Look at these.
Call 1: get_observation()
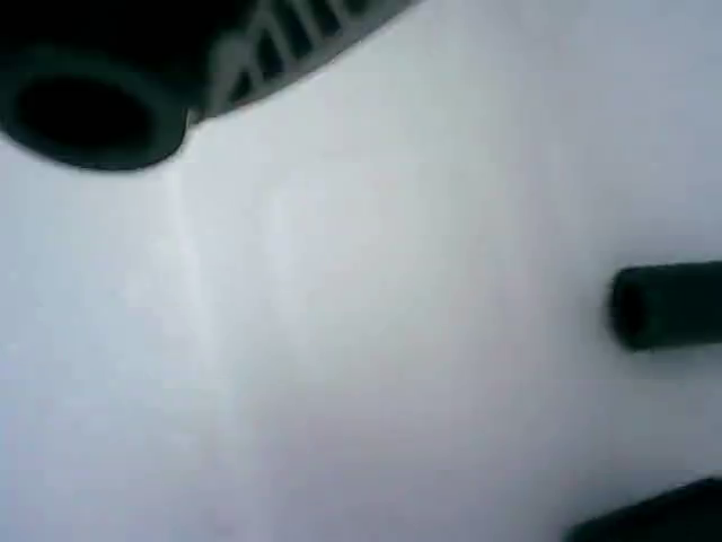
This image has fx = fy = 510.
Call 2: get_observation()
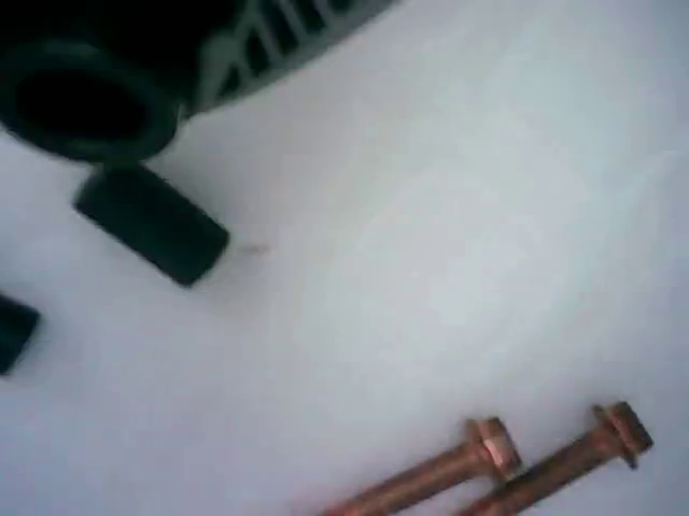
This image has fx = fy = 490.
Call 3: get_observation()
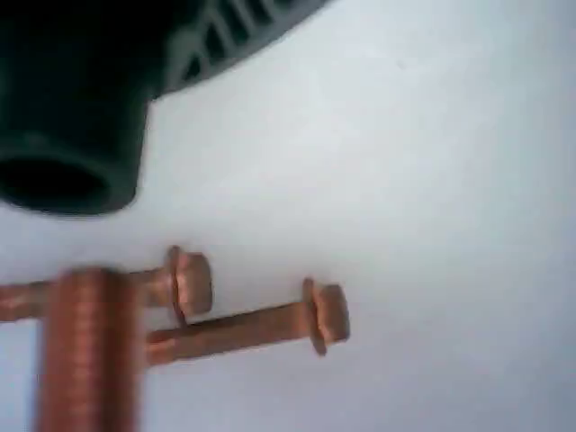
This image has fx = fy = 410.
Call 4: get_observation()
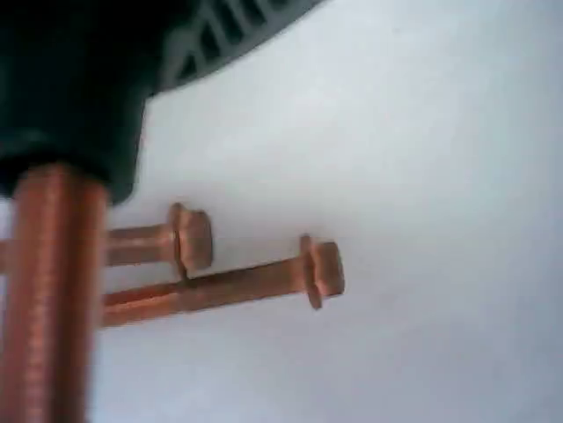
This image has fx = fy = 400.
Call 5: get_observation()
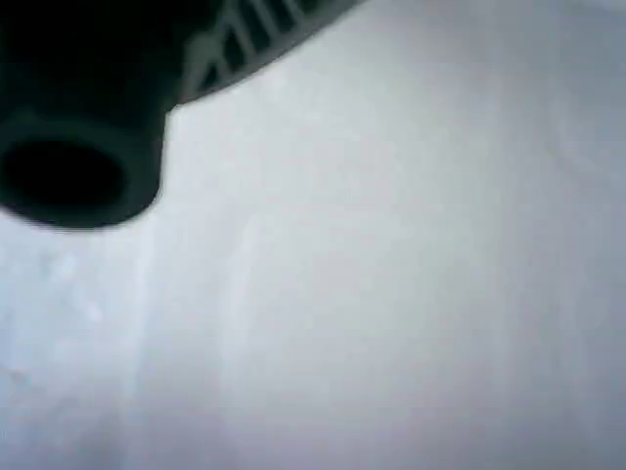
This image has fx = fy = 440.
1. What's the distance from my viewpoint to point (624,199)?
Around 7.5 inches.
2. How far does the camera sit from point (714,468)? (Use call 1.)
It's about 9.6 inches away.
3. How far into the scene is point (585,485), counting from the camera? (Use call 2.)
Its depth is about 8.9 inches.
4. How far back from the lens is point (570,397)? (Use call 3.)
It's 7.8 inches away.
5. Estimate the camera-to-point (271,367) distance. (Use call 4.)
That's 7.5 inches.
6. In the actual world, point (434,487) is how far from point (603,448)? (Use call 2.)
About 3.2 inches apart.
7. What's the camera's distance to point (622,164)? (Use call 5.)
Maybe 7.2 inches.
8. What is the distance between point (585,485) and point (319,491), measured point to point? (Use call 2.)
It comes to 4.8 inches.
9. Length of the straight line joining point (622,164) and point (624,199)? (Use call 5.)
My estimate is 0.6 inches.
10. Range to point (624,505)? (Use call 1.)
The camera is 9.9 inches from point (624,505).
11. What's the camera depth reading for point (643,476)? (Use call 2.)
I'd estimate 8.9 inches.
